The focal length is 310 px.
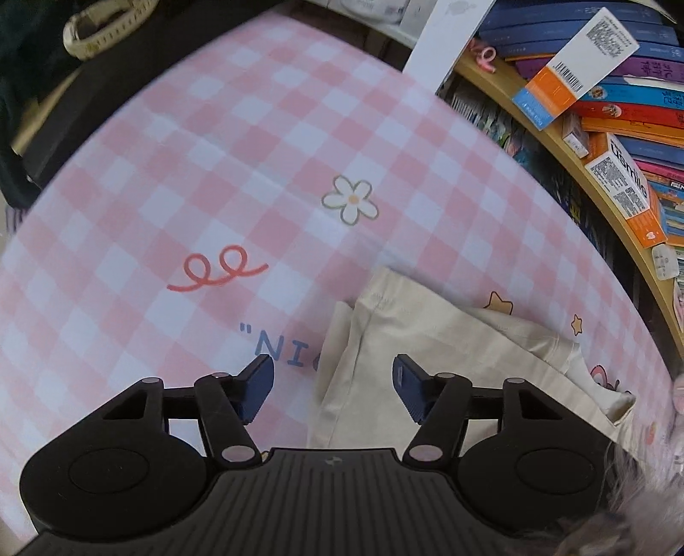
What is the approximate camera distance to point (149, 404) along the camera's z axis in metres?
0.068

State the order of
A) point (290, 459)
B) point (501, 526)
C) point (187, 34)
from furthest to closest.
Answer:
1. point (187, 34)
2. point (290, 459)
3. point (501, 526)

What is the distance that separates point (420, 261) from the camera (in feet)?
0.636

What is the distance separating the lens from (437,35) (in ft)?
0.679

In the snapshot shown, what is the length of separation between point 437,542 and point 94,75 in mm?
302

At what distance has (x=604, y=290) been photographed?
22.7cm

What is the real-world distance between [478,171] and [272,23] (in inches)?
9.09

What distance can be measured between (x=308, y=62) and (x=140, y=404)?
0.855 feet

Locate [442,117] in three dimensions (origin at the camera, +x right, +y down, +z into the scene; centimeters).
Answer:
(9.2, -13.8, 22.6)

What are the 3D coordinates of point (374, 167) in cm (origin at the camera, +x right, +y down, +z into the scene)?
(2.9, -7.8, 20.2)

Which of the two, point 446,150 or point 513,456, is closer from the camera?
point 513,456

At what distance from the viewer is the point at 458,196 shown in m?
0.209

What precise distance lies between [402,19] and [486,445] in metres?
0.390

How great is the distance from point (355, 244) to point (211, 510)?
0.541 ft

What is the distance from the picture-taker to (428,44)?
8.63 inches

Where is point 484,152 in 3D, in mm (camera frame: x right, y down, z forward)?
(127, -109, 227)

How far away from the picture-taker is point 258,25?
21.8 cm

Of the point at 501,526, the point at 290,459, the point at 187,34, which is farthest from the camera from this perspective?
the point at 187,34

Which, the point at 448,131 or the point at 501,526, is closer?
the point at 501,526

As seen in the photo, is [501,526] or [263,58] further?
[263,58]

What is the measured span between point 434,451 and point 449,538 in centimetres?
2.3

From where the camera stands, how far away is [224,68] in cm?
20.1

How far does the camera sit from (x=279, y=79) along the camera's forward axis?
0.207 m
